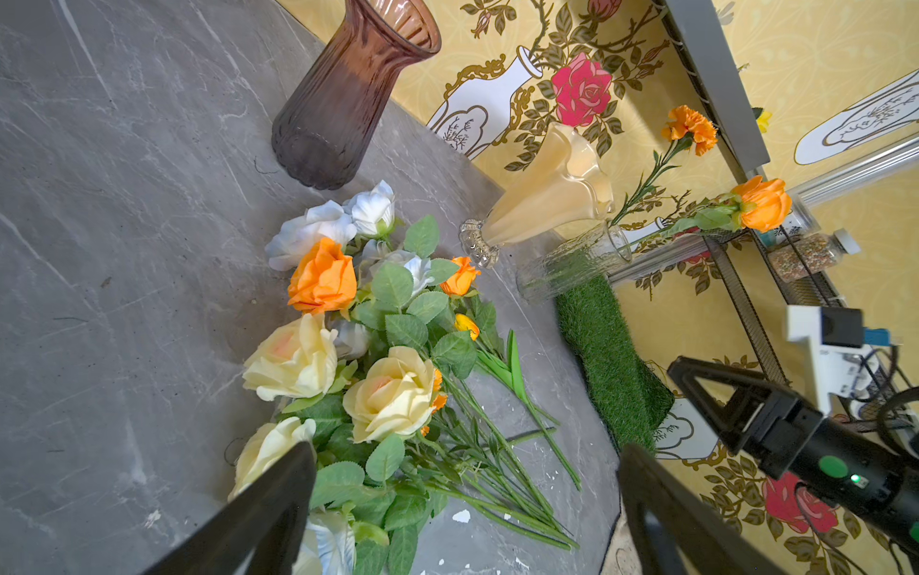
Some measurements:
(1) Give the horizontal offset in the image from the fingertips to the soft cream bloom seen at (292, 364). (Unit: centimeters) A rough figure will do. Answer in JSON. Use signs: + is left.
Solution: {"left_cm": 13}
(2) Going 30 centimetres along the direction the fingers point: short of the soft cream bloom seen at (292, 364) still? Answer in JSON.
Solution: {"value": false}
